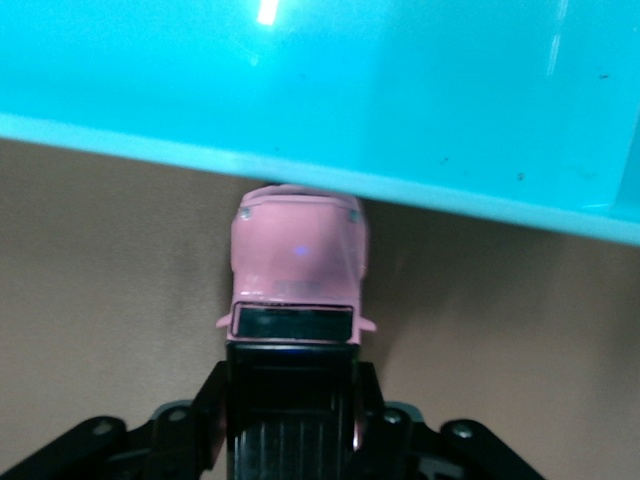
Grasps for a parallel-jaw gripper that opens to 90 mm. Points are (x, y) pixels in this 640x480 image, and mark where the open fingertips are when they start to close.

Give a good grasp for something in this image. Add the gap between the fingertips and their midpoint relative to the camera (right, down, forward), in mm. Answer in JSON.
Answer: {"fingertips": [[220, 115], [223, 213]], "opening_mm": 40, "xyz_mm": [-42, -32, 162]}

